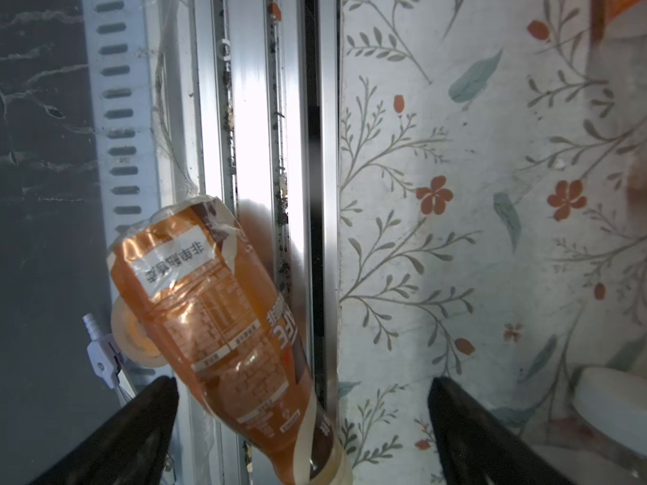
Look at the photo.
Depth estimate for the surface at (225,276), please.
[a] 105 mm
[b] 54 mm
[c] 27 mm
a
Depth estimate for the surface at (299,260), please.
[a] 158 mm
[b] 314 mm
a
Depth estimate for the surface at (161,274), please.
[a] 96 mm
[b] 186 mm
a
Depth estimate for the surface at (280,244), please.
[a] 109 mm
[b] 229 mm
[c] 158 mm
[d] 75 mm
c
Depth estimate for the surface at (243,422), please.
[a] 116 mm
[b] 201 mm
a
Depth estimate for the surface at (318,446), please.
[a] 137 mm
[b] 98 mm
a
